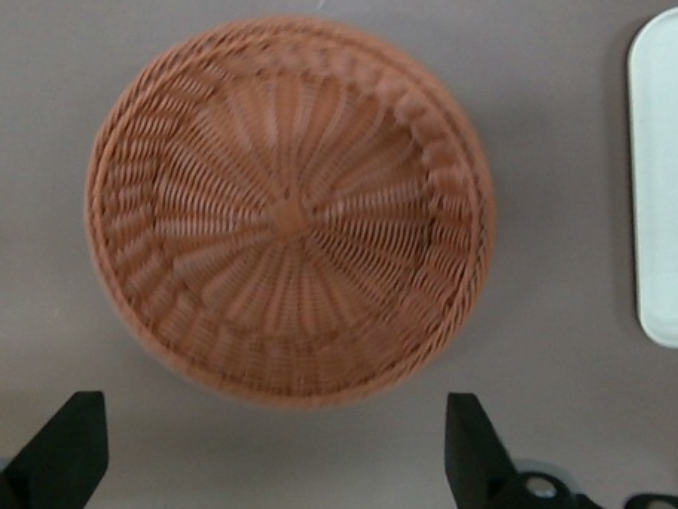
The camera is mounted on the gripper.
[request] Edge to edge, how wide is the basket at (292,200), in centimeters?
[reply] 28.6 centimeters.
